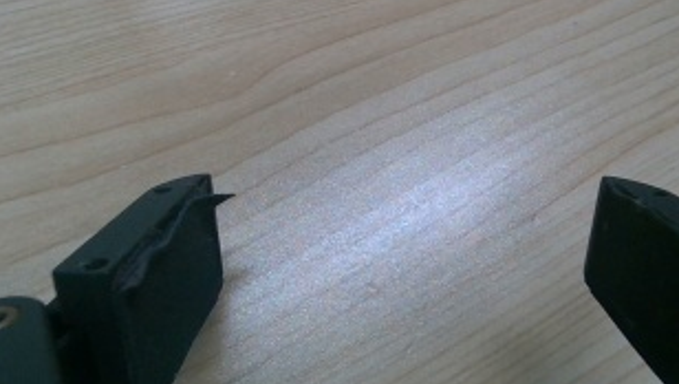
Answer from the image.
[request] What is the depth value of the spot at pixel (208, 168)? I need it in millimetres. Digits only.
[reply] 125
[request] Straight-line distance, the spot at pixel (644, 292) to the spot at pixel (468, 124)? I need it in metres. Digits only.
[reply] 0.074
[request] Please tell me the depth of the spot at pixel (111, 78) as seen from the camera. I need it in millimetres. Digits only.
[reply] 134
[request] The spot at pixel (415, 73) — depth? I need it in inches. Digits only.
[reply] 5.8
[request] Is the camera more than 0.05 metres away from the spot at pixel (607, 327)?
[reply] yes
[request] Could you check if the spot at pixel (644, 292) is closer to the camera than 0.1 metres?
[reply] yes
